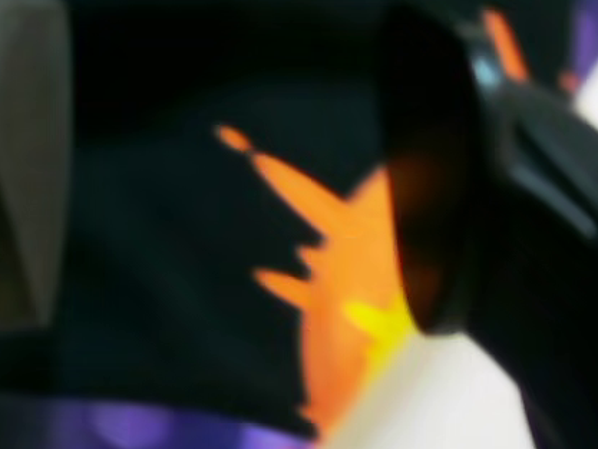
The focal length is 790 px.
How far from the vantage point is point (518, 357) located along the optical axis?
8.9cm

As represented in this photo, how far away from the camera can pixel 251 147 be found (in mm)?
181

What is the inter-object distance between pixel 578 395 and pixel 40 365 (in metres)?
0.132

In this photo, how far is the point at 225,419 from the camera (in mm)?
191

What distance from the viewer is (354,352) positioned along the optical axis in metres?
0.198

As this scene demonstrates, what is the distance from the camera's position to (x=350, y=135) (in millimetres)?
186

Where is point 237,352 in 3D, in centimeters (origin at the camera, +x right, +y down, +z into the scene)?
(-1.5, 2.9, 18.9)

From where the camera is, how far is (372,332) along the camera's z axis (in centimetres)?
19.9

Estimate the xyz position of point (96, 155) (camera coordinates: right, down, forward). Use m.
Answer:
(-0.045, -0.015, 0.172)

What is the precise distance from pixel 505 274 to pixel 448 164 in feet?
0.046

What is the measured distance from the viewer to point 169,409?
0.618 ft

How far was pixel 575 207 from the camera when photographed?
77 mm

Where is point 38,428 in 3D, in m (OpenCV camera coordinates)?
(-0.060, 0.046, 0.182)

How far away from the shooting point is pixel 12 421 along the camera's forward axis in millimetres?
181
